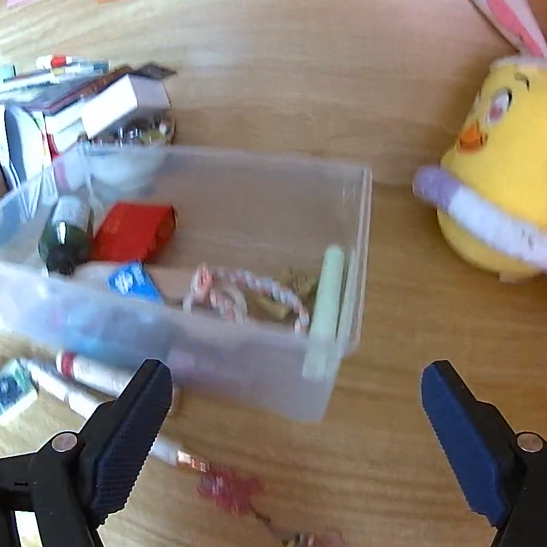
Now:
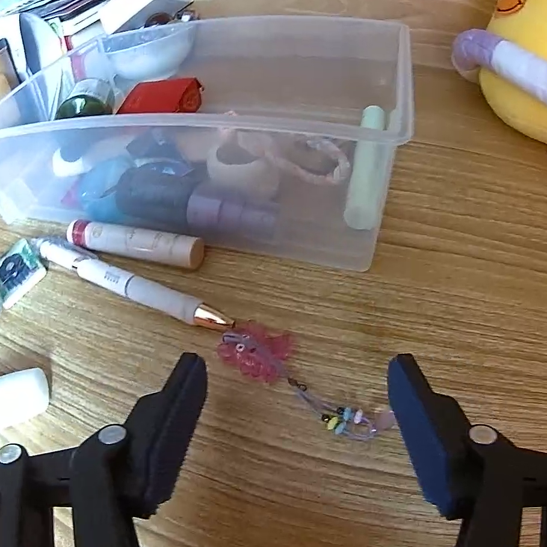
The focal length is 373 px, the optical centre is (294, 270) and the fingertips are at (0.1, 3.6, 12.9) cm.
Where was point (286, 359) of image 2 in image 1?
[253, 496]
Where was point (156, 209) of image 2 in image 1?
[139, 354]
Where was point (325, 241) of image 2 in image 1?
[286, 393]
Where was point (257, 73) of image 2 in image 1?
[229, 203]
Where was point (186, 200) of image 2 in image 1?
[166, 351]
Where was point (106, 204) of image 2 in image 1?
[92, 339]
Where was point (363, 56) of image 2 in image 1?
[328, 197]
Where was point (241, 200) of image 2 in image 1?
[214, 357]
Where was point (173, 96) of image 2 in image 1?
[150, 226]
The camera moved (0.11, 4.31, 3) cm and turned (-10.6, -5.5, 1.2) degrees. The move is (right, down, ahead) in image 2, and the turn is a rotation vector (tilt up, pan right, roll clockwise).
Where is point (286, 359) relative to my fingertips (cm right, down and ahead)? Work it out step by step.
Same point in image 1: (253, 496)
Lens distortion: too large to triangulate
Depth by eye ≈ 14.1 cm
Right of the camera = (x - centre x) × depth / focal length = (286 - 294) × 14.1 / 373 = -0.3 cm
Down from the camera = (y - centre y) × depth / focal length = (359 - 270) × 14.1 / 373 = 3.4 cm
From the fingertips = (right, down, depth) - fingertips = (-0.3, 3.4, 14.1) - (0.1, 3.6, 12.9) = (-0.4, -0.2, 1.2) cm
Between the fingers? maybe
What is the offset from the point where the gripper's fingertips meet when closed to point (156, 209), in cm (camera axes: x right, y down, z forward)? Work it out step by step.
Same point in image 1: (139, 354)
Lens distortion: too large to triangulate
Depth by eye ≈ 16.7 cm
Right of the camera ≈ -6.6 cm
Down from the camera ≈ -2.9 cm
From the fingertips = (right, down, depth) - fingertips = (-6.6, -2.9, 16.7) - (0.1, 3.6, 12.9) = (-6.7, -6.5, 3.8) cm
Between the fingers? no
